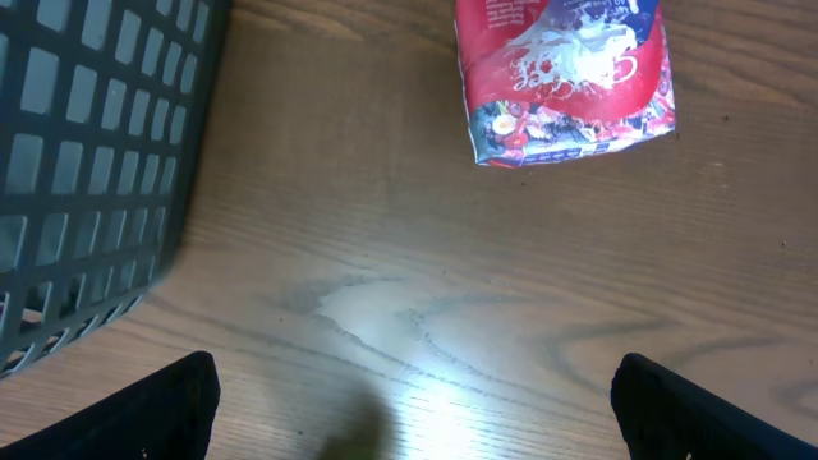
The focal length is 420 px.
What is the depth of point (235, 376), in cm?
35.4
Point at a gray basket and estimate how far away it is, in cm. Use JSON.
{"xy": [109, 61], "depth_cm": 21.0}
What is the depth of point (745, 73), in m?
0.315
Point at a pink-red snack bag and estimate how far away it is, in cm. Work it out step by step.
Pixel: (566, 61)
Edges: (465, 86), (668, 63)
Size in the image = √((668 - 465)² + (86 - 63)²) = 204 px
Actual size ≈ 13.2 cm
Depth = focal length · actual size / size in the image = 420 · 13.2 / 204 = 27.2 cm
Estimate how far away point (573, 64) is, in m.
0.262
